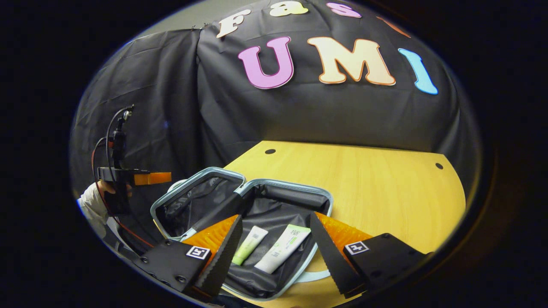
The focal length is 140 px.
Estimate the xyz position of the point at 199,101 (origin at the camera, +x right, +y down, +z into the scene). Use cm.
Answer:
(-52.6, -44.7, 77.8)

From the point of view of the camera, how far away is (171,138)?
65.2 cm

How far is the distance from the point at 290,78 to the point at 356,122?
38.5cm

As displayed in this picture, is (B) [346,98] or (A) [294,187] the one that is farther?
(B) [346,98]

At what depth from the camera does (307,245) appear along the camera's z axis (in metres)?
0.22

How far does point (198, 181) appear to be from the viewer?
1.523 feet

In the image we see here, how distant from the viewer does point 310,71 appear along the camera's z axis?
0.49 metres

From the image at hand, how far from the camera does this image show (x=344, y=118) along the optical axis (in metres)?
0.55

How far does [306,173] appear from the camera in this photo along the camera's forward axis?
49.7 centimetres

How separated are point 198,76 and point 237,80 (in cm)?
36.5

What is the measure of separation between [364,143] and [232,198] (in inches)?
25.00

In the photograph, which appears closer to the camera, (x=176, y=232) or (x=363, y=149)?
(x=176, y=232)

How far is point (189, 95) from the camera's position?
69.5 cm

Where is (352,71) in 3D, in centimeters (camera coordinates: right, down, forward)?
(33.7, -42.6, 40.8)

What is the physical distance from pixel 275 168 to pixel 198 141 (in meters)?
0.63

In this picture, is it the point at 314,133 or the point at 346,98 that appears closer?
the point at 346,98

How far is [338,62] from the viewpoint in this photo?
408 millimetres

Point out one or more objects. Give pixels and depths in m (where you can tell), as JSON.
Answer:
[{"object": "white sleeve", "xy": [92, 206]}, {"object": "wooden table", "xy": [376, 188], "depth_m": 0.344}, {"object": "suitcase", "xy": [295, 185], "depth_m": 0.341}]
